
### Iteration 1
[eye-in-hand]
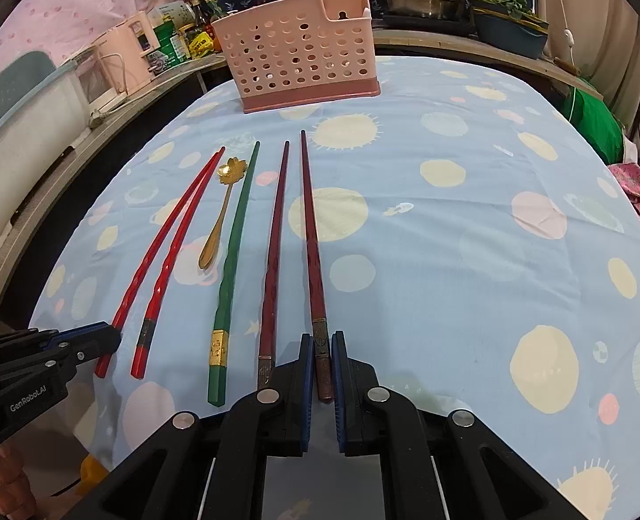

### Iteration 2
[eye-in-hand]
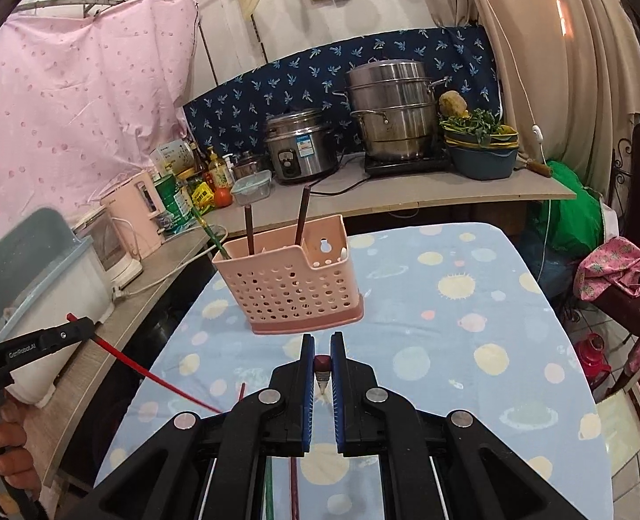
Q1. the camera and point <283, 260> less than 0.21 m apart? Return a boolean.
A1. False

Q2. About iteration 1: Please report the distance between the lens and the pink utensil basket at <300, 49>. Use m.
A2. About 0.251 m

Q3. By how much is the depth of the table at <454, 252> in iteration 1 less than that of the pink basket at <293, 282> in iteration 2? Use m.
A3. 0.225 m

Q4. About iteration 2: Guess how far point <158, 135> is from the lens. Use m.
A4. About 1.021 m

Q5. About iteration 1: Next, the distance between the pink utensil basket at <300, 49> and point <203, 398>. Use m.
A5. About 0.346 m

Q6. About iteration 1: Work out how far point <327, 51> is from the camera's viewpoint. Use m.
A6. About 0.252 m

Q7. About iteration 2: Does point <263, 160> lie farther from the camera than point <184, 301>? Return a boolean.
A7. True

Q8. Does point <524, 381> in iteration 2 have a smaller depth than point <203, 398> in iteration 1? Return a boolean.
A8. False

